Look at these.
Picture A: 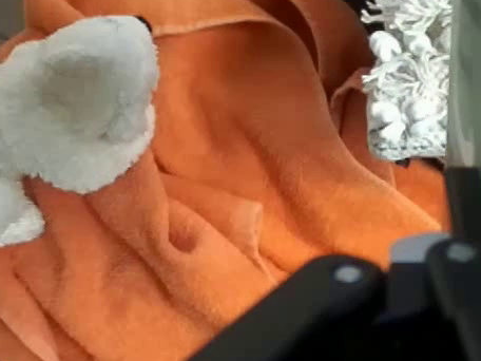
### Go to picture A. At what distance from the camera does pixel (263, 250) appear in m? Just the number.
0.518

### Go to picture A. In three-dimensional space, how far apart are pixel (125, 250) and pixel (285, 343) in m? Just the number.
0.429

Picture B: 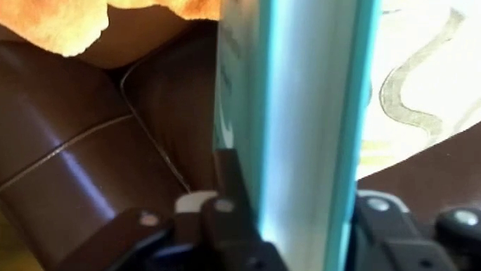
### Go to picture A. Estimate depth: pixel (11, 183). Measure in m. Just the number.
0.503

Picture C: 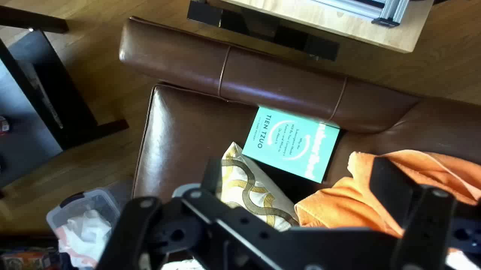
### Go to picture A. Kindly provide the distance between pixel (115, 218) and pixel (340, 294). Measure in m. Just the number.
0.412

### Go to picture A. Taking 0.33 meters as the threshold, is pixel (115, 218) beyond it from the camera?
Yep

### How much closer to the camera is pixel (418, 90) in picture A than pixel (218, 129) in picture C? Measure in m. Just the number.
0.448

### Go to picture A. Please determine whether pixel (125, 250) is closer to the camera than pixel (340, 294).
Nope

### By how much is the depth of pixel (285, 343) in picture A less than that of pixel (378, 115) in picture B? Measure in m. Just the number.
0.440

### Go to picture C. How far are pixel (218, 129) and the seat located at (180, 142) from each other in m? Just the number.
0.123

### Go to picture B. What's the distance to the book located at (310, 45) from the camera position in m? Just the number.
0.106

